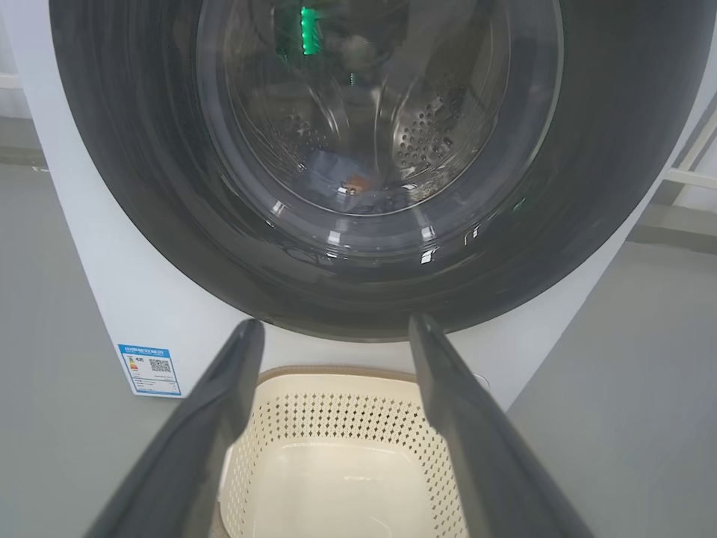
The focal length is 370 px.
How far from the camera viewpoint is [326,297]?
370mm

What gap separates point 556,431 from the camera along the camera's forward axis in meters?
0.588

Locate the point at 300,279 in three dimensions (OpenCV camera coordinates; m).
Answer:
(-0.058, 0.012, 0.361)

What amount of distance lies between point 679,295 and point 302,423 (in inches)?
42.55

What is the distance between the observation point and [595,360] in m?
0.737

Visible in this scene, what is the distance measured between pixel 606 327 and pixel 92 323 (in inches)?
41.31

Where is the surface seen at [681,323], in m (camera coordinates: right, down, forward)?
(0.790, 0.133, 0.885)

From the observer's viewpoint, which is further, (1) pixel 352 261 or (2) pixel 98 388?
(2) pixel 98 388

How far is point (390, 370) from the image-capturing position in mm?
481

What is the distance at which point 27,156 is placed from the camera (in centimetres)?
86.7

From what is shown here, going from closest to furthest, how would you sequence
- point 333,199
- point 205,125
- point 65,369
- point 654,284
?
point 205,125
point 333,199
point 65,369
point 654,284

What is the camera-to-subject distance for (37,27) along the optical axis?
9.74 inches

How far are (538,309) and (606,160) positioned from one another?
0.670ft

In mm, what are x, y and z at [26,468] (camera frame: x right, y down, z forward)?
(-415, 250, 423)

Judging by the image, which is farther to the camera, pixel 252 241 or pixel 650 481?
pixel 650 481

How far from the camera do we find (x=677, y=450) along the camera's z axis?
58.8 cm

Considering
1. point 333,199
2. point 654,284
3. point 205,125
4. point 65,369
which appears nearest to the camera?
point 205,125

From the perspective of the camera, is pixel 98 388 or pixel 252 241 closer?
pixel 252 241

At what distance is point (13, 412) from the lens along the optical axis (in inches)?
18.64

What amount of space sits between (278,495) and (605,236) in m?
0.473

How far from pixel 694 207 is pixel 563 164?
1.526 meters

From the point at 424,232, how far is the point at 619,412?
0.550m

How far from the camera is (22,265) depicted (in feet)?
2.234
